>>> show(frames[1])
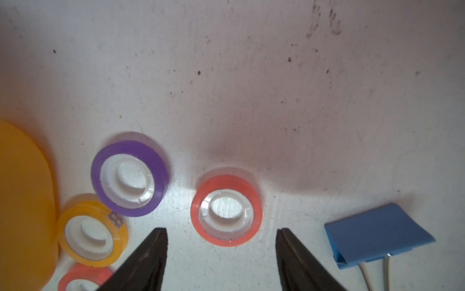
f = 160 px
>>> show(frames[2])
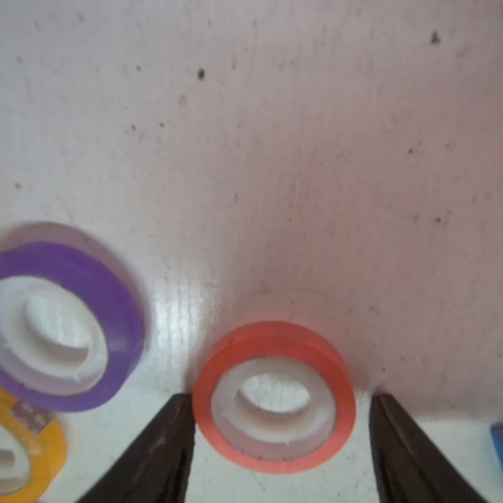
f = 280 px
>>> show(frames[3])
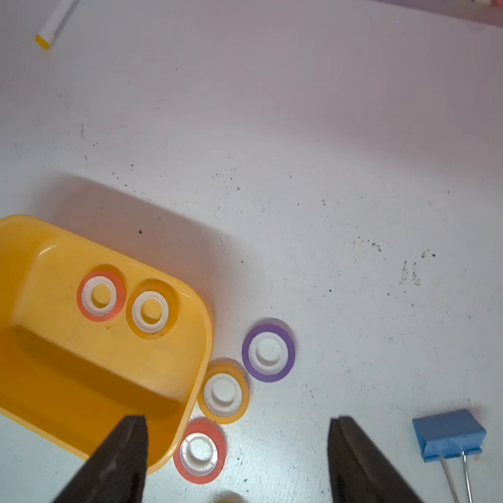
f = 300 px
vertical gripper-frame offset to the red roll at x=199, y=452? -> down 217 mm
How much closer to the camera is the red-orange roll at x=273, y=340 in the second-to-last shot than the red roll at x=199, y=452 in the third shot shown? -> 230 mm
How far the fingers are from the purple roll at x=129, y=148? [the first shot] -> 84 mm
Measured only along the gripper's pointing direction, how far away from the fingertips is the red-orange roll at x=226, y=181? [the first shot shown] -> 29 mm
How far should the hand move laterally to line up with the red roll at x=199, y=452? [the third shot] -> left 50 mm
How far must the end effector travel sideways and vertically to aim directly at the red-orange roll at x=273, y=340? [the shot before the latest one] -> left 6 mm, then up 28 mm
